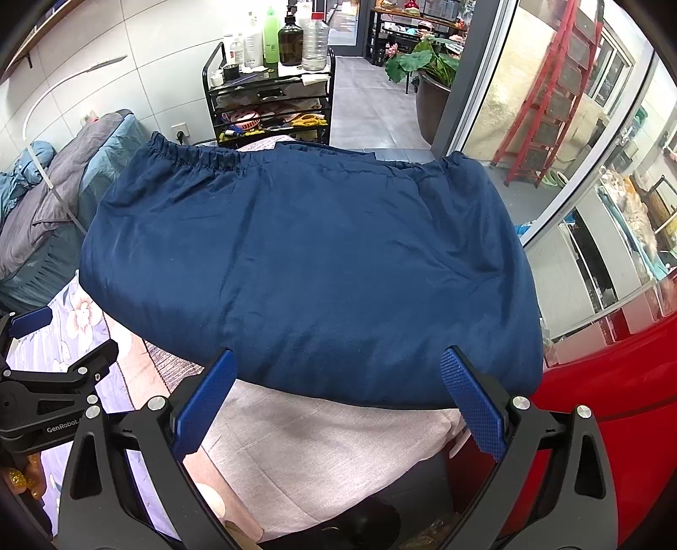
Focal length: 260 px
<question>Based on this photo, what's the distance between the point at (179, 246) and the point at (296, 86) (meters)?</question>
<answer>0.539 meters</answer>
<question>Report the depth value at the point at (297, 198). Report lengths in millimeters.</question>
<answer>239 millimeters</answer>
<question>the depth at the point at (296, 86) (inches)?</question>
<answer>20.7 inches</answer>
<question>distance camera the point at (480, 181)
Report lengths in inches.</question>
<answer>9.0 inches</answer>
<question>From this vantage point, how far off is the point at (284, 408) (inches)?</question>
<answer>11.8 inches</answer>
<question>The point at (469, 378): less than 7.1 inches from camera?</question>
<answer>yes</answer>
